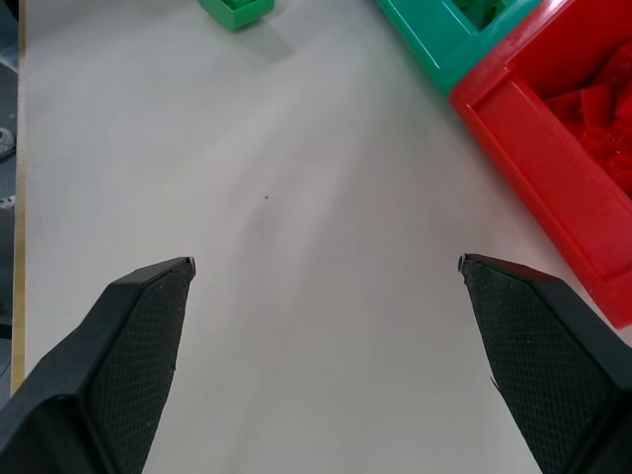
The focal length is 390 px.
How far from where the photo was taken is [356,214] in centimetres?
19.1

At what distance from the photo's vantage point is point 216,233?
191 mm

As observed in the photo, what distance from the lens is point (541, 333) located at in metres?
0.07

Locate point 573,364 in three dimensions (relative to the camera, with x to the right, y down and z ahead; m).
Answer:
(0.042, 0.021, 0.062)

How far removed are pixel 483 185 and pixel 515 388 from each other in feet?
0.45

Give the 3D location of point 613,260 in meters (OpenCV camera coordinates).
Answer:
(0.112, 0.009, 0.143)

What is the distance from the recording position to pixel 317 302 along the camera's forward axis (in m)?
0.17

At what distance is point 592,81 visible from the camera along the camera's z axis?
0.618 feet

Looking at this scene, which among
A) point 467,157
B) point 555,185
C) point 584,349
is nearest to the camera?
point 584,349

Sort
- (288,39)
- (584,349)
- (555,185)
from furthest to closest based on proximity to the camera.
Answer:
(288,39)
(555,185)
(584,349)

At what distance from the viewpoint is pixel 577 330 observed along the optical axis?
63mm

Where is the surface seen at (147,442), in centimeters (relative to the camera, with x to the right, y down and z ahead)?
(-3.0, 3.9, 7.2)

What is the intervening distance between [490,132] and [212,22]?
0.20 m

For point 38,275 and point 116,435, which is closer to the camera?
point 116,435

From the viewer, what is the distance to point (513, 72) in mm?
168

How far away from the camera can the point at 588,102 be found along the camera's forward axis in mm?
169

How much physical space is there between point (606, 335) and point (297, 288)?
0.409ft

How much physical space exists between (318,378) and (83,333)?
4.25 inches

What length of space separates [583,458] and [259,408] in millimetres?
111

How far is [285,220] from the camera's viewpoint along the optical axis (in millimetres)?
193

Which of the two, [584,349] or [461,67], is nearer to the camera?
[584,349]

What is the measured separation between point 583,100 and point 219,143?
17.5 cm

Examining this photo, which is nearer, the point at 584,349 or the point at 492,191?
the point at 584,349
